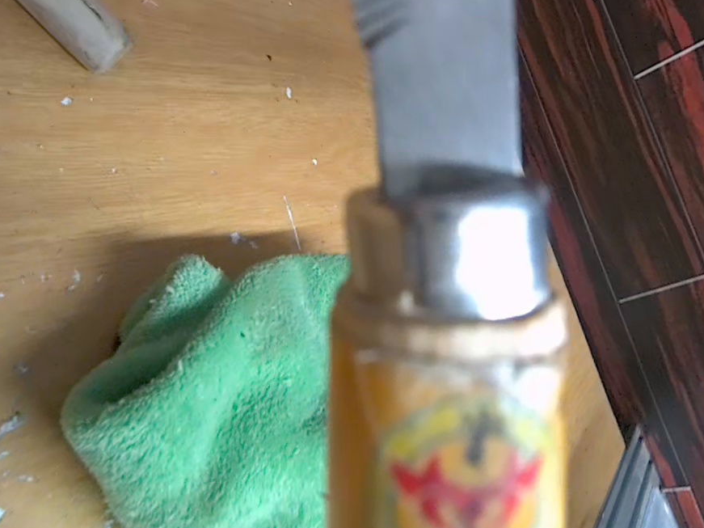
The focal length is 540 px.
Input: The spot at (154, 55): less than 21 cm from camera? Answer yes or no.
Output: no
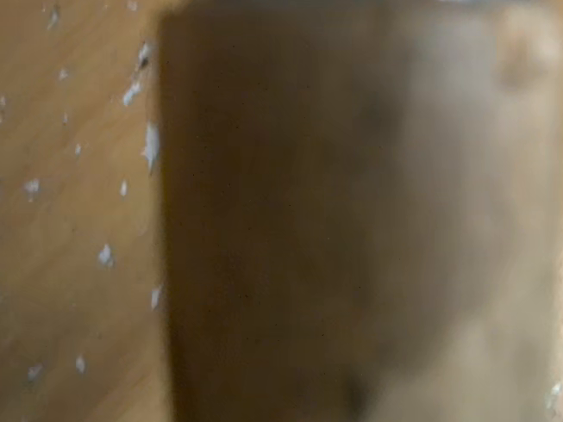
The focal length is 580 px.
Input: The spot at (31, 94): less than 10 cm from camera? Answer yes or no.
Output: no
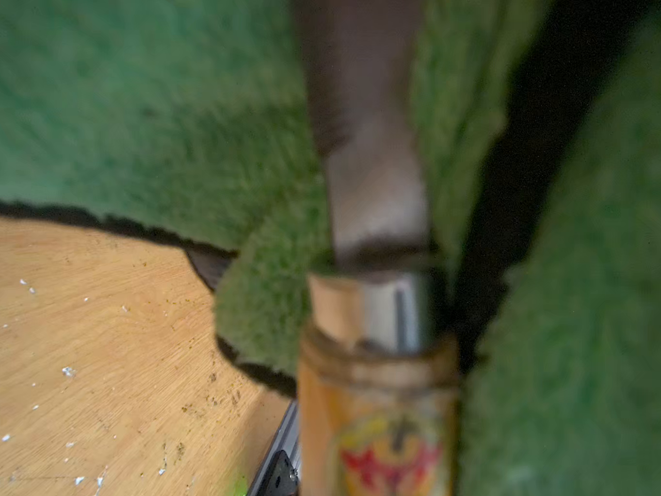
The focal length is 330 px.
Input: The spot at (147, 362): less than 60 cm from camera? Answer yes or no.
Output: yes
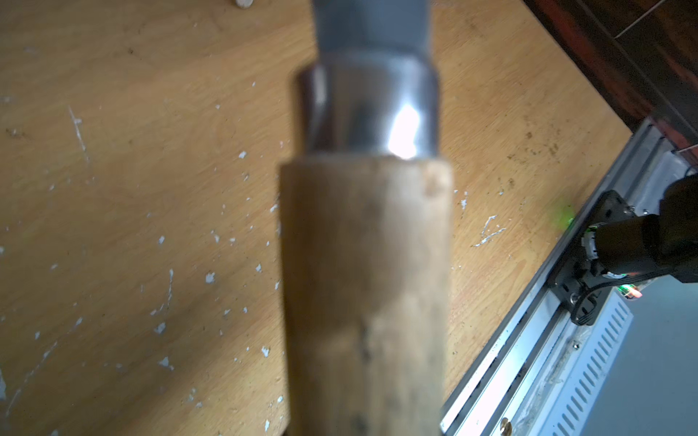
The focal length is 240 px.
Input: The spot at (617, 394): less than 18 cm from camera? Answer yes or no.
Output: no
